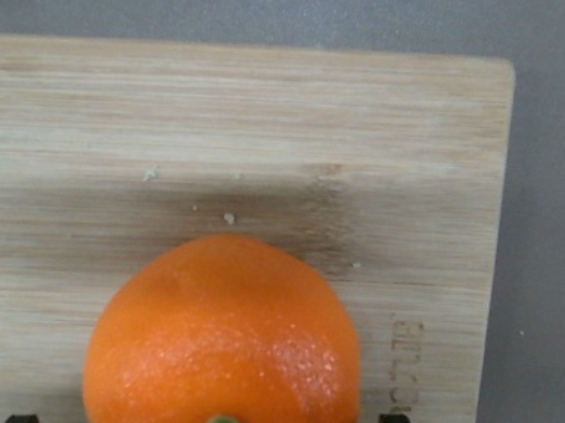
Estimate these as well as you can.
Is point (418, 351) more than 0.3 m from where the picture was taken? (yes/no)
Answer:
No
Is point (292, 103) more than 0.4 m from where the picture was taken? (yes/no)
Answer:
No
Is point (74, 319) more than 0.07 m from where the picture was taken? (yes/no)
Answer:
Yes
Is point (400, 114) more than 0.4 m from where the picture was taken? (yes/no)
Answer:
No
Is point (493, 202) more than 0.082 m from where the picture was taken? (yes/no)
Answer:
Yes
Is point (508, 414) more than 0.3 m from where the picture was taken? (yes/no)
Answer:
No
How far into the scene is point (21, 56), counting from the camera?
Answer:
I'd say 0.169 m.
